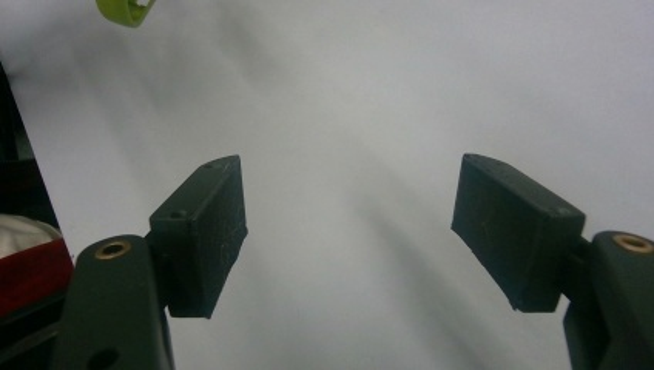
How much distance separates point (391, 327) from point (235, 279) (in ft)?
0.260

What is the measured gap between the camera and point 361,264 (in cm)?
15.8

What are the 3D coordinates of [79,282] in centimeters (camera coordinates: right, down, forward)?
(-4.5, 1.8, 6.1)

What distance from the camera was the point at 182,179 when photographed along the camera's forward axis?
20.3cm

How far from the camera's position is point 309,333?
151 mm

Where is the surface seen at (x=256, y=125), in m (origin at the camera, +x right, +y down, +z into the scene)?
(-0.043, -0.036, 0.206)

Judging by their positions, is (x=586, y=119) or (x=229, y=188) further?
(x=586, y=119)

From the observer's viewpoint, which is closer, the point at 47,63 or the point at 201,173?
the point at 201,173

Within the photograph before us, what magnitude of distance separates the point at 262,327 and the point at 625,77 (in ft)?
0.704

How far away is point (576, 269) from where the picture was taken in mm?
69

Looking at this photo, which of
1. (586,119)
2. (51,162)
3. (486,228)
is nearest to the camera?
(486,228)

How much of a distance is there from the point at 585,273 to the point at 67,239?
0.837 feet

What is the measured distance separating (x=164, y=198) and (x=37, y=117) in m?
0.155

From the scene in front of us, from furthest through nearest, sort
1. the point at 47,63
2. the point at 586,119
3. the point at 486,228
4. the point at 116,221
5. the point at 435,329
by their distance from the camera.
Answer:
the point at 47,63, the point at 116,221, the point at 586,119, the point at 435,329, the point at 486,228

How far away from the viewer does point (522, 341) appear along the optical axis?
5.12 inches

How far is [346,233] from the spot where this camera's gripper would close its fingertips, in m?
0.056

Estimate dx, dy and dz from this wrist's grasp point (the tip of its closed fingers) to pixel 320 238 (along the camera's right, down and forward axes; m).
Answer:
(-0.012, 0.020, 0.055)

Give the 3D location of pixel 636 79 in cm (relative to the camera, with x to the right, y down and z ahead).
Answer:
(15.2, -5.2, 16.3)

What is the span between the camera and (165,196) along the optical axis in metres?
0.201

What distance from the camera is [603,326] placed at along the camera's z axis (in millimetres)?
60

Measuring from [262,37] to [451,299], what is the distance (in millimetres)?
205

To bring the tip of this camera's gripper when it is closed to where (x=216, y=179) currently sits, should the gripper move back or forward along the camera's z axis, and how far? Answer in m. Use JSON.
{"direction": "back", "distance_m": 0.025}

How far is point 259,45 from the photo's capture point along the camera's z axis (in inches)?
9.24

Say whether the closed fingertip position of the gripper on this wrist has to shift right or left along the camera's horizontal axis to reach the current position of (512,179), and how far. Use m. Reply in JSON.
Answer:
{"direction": "right", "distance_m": 0.038}

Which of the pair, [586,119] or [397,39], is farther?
[397,39]

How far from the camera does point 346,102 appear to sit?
198 millimetres

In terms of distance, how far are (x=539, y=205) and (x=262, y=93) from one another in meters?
0.180
